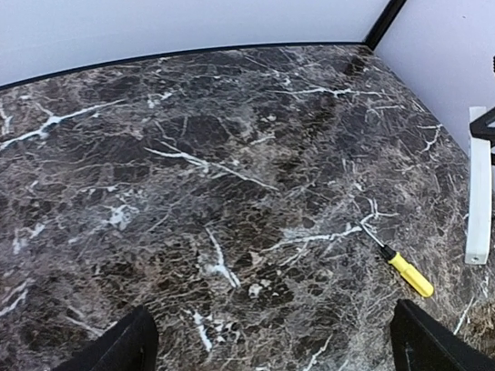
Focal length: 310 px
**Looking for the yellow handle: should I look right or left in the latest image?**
Right.

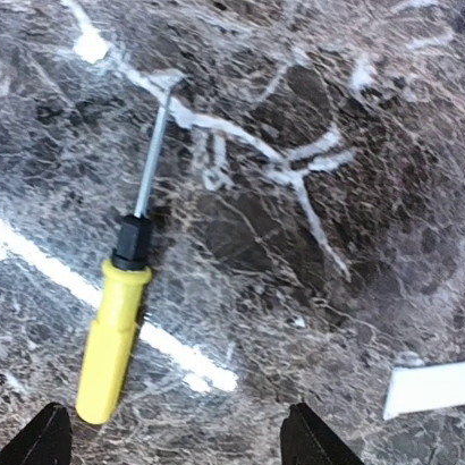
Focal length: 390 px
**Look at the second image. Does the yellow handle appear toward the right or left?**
Left.

